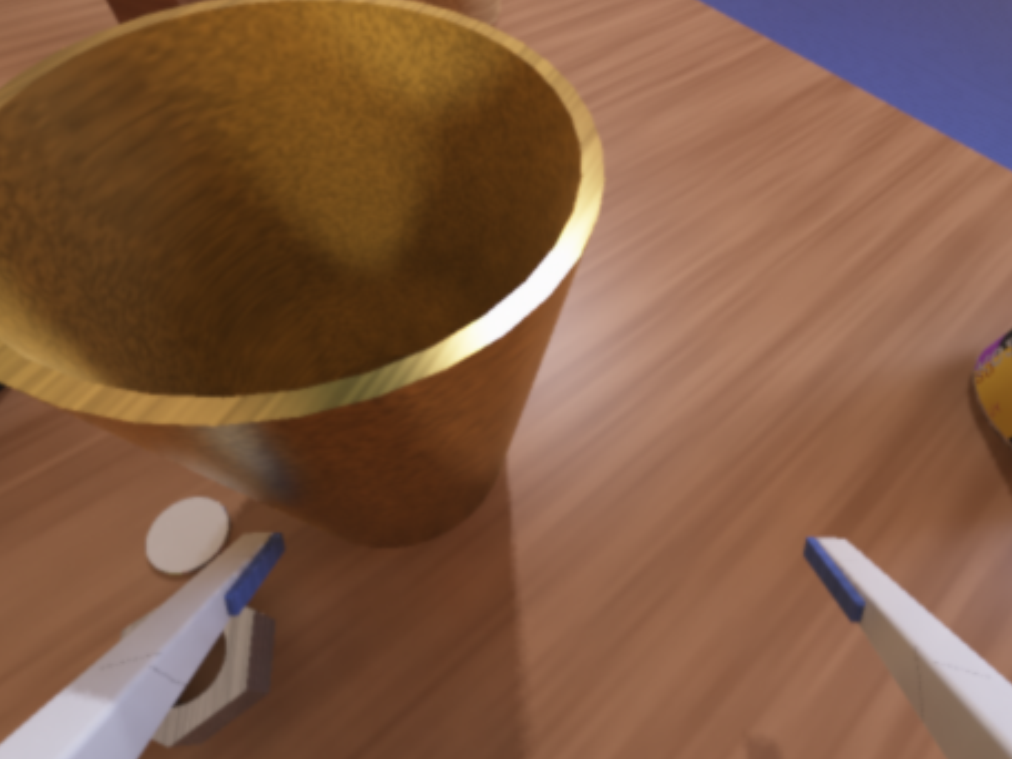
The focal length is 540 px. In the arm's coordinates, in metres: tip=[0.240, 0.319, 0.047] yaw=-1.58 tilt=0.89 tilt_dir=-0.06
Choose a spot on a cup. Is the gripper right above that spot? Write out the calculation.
Cup: at (274, 247)
Spot straight below the gripper: (532, 584)
Offset right in the image ≈ -0.062 m
Offset up in the image ≈ 0.061 m
Image right, in the arm's axes = (cos(yaw), sin(yaw)) = (cos(-1.58), sin(-1.58)) = (-0.009, -1.000)
Image up, in the arm's axes = (-sin(yaw), cos(yaw)) = (1.000, -0.009)
Move = offset right * image right + offset up * image up = -0.062 * (-0.009, -1.000) + 0.061 * (1.000, -0.009) = (0.062, 0.061) m
Target = tip + move = (0.240, 0.319) + (0.062, 0.061) = (0.302, 0.380) m
Length of the move = sqrt(0.062^2 + 0.061^2) = 0.087 m
Lined up (within 0.02 m)? 0.087 >= 0.02, so no
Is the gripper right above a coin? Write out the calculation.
Coin: at (189, 535)
Spot straight below the gripper: (532, 584)
Offset right in the image ≈ -0.085 m
Offset up in the image ≈ 0.009 m
Image right, in the arm's axes = (cos(yaw), sin(yaw)) = (cos(-1.58), sin(-1.58)) = (-0.009, -1.000)
Image up, in the arm's axes = (-sin(yaw), cos(yaw)) = (1.000, -0.009)
Move = offset right * image right + offset up * image up = -0.085 * (-0.009, -1.000) + 0.009 * (1.000, -0.009) = (0.010, 0.085) m
Target = tip + move = (0.240, 0.319) + (0.010, 0.085) = (0.250, 0.404) m
Length of the move = sqrt(0.010^2 + 0.085^2) = 0.086 m
Lined up (within 0.02 m)? 0.086 >= 0.02, so no
